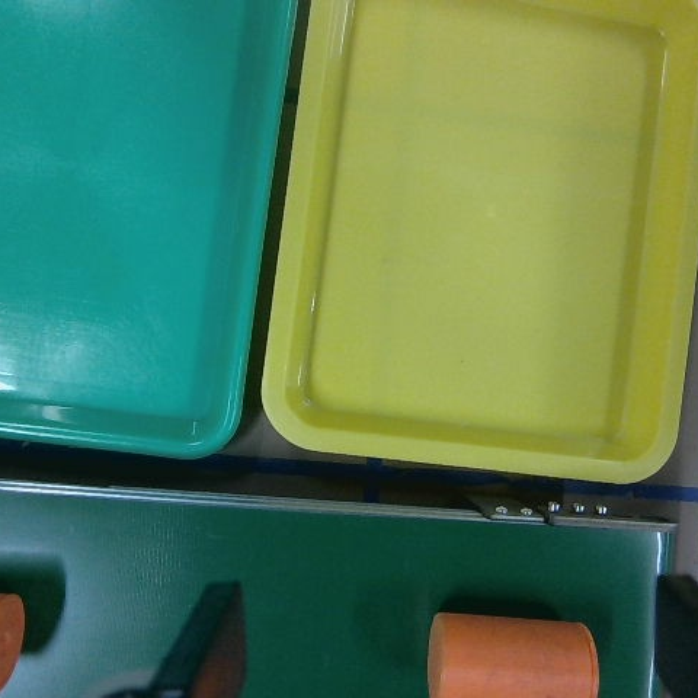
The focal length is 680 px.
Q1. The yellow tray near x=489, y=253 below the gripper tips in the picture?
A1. no

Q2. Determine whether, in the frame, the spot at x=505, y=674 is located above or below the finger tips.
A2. below

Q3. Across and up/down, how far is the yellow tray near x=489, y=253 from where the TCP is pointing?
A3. 5.0 cm to the right; 8.8 cm up

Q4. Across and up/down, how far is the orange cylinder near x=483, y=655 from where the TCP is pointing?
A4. 3.4 cm to the right; 12.4 cm down

